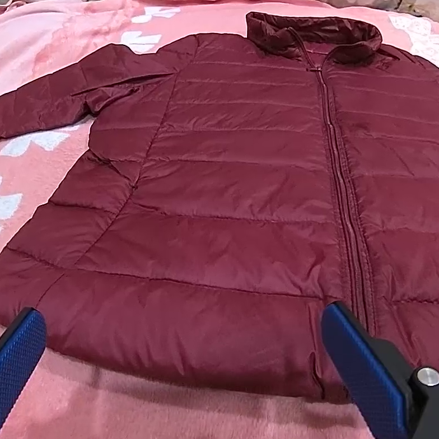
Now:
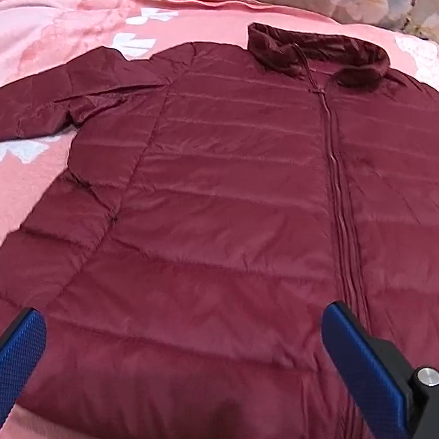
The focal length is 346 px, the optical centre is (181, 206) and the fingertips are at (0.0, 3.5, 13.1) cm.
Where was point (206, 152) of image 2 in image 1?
[214, 127]
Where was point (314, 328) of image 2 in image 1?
[317, 260]
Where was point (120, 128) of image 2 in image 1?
[134, 113]
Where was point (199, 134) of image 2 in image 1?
[206, 112]
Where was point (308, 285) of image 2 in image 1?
[310, 227]
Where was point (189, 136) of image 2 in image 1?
[197, 115]
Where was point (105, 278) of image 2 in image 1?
[129, 233]
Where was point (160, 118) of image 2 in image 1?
[170, 102]
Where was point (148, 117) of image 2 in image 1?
[159, 102]
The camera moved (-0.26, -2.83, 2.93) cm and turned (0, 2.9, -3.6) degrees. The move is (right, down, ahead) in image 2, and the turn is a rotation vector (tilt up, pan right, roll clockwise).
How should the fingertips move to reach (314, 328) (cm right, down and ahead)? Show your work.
Match in image 1: (317, 260)
Lens distortion: too large to triangulate
Depth by eye ≈ 16.8 cm
Right of the camera ≈ 7.2 cm
Down from the camera ≈ 6.6 cm
From the fingertips = (right, down, depth) - fingertips = (7.2, 6.6, 16.8) - (0.0, 3.5, 13.1) = (7.2, 3.1, 3.7) cm
If I closed now, would that point be between the fingertips? no
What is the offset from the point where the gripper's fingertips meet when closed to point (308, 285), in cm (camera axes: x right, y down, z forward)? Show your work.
Match in image 1: (310, 227)
Lens distortion: too large to triangulate
Depth by eye ≈ 19.3 cm
Right of the camera ≈ 7.6 cm
Down from the camera ≈ 4.8 cm
From the fingertips = (right, down, depth) - fingertips = (7.6, 4.8, 19.3) - (0.0, 3.5, 13.1) = (7.6, 1.3, 6.2) cm
If I closed now, would that point be between the fingertips? no
